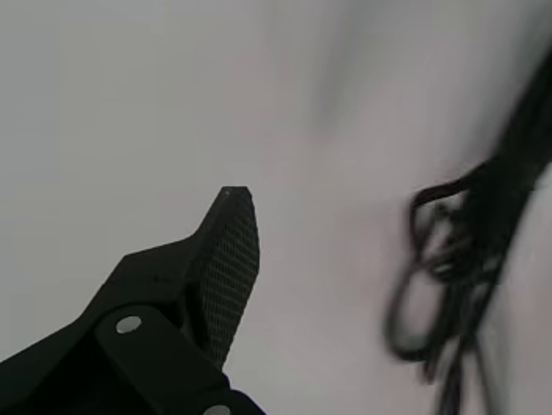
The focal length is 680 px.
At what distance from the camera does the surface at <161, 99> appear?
19.9cm, roughly.

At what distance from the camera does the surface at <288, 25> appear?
19.7cm, roughly.

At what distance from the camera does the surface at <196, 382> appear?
9.3cm, roughly.

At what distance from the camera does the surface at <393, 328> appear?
18.7cm, roughly.

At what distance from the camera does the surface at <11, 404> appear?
9.8cm, roughly.

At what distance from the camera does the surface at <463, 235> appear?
18.5cm, roughly.

